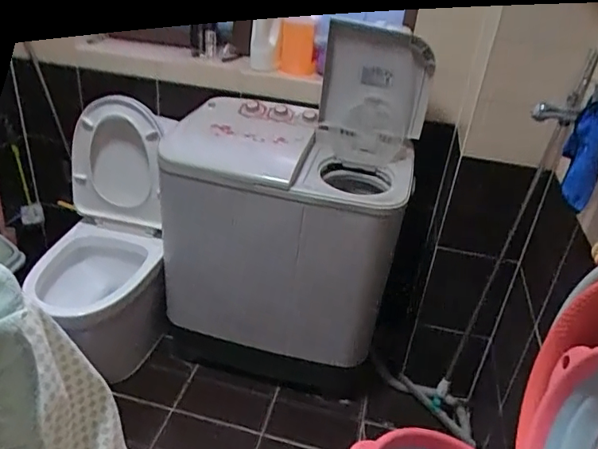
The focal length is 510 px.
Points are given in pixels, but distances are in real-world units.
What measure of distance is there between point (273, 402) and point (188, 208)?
74.7 cm

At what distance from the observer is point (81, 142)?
5.844 ft

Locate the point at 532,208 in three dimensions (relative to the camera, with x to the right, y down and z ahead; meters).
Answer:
(0.672, -0.047, 1.478)

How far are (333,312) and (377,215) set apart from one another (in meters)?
0.493

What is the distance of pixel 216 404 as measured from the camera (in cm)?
181.8

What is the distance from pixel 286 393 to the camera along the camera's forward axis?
6.250ft

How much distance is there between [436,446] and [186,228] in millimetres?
1039

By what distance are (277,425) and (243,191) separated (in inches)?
37.28

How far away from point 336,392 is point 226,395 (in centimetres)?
40.6

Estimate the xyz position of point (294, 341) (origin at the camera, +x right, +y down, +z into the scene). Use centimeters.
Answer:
(-1.6, 42.2, 185.9)

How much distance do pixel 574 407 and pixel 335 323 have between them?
1193 mm

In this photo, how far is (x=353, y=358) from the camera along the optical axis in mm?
1865

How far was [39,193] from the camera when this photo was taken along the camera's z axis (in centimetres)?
217.3

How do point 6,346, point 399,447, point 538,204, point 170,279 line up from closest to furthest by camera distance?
point 6,346
point 399,447
point 538,204
point 170,279

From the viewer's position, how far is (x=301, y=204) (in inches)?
58.34

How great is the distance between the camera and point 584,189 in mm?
1012

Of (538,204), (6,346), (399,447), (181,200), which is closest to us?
(6,346)

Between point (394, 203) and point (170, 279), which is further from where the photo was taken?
point (170, 279)

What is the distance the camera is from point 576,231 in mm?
1198

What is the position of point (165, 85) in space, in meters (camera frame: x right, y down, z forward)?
(-0.477, -0.493, 1.826)

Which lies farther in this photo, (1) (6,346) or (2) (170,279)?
(2) (170,279)

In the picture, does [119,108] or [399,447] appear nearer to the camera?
[399,447]

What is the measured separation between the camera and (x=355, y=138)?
172.6 centimetres
